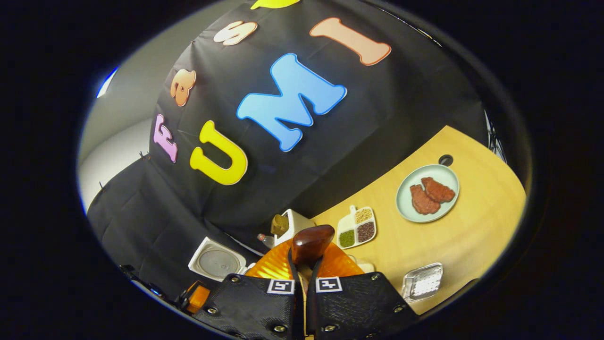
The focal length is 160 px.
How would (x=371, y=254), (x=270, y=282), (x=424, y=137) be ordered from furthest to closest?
(x=424, y=137) > (x=371, y=254) > (x=270, y=282)

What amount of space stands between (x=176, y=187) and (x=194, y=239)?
45.4cm

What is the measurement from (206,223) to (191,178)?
0.42 metres

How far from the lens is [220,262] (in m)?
0.55

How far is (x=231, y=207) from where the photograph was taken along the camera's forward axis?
31.27 inches

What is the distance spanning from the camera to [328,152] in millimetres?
561

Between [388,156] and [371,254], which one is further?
[388,156]

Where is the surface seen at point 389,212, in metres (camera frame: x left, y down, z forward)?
(-0.289, 0.151, 0.431)

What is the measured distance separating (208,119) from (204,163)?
0.869ft

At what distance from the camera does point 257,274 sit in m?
0.07

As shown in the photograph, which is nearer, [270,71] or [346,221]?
[270,71]

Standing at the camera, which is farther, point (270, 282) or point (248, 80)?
point (248, 80)

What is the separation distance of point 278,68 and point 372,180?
2.042 ft

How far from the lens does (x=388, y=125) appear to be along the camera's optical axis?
450 millimetres

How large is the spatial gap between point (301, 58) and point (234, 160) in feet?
1.88

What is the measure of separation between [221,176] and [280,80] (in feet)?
1.95

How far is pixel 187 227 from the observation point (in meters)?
0.80

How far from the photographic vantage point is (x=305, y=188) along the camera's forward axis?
66.5cm

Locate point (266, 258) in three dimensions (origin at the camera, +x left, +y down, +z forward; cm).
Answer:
(2.8, 7.3, 9.5)

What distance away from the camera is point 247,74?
449 mm

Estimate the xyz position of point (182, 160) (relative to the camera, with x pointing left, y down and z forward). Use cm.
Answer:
(71.9, -8.4, 69.2)

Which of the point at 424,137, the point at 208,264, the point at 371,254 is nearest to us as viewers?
the point at 371,254

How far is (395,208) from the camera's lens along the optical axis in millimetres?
424
